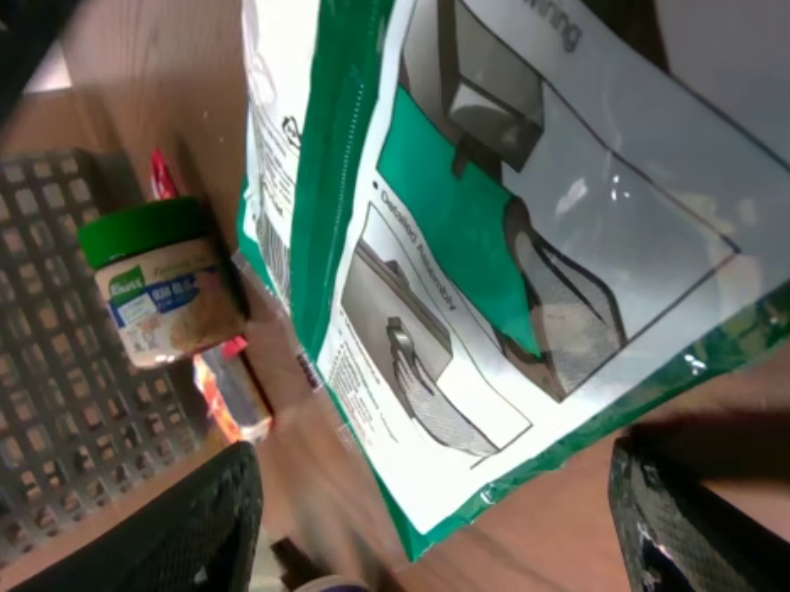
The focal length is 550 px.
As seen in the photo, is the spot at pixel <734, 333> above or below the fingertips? above
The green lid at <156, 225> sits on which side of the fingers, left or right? left
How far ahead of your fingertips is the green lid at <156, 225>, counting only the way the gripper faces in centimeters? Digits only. 20.1
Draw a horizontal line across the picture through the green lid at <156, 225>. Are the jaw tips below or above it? below
